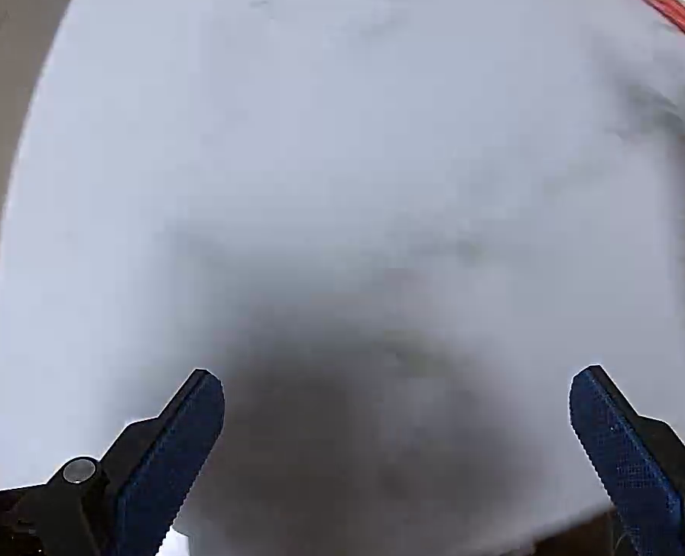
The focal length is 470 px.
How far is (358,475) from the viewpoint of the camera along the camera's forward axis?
0.172 metres

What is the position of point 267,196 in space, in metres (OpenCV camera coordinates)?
(-0.033, -0.035, 0.203)

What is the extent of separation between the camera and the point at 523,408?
0.194m

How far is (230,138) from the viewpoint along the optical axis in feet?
0.683

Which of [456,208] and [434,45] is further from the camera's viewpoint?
[434,45]

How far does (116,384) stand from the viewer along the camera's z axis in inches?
6.49

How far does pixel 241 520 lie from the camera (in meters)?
0.158

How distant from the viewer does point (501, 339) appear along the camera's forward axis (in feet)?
0.666

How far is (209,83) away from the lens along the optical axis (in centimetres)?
21.5

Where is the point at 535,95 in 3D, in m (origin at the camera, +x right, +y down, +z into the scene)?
(0.120, -0.116, 0.263)

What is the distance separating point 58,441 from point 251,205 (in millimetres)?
129

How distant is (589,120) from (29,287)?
0.330 metres

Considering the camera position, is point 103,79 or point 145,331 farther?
point 103,79

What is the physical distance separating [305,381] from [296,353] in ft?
0.038

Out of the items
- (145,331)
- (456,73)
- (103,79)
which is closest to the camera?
(145,331)

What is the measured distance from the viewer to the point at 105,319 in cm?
17.1

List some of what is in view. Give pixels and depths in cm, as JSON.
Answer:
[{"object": "round white table", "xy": [365, 153], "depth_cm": 22.0}]

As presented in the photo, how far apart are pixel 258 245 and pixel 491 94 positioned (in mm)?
165
